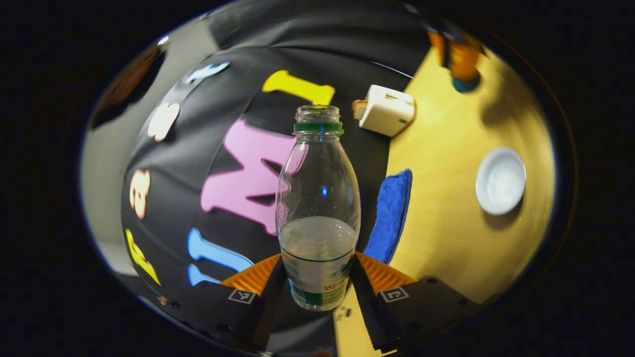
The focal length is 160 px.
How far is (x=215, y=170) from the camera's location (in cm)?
45.0

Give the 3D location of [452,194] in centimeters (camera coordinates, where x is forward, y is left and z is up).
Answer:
(23.5, -25.8, -2.8)

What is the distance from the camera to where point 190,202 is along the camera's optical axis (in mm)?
416

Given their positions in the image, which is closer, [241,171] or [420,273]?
[420,273]

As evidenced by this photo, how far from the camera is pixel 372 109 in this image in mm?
434

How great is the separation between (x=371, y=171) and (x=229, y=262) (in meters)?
0.598

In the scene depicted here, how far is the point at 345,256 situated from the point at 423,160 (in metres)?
0.405

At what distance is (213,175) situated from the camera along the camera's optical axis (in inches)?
17.54

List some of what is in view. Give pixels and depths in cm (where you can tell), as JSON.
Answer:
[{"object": "white cup", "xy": [501, 181]}, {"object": "towel", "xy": [392, 215], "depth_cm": 42.6}]

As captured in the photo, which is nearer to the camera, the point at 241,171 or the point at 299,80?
the point at 241,171

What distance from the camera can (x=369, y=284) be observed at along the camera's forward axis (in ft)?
0.264

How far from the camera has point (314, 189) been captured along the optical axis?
0.092 meters

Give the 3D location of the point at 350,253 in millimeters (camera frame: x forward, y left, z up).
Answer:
(104, -22, -58)

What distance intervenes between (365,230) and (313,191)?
486 mm

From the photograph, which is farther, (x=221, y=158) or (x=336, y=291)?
(x=221, y=158)

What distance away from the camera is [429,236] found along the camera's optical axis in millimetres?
260

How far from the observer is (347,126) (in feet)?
1.873

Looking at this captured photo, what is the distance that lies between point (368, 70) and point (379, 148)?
47.8cm
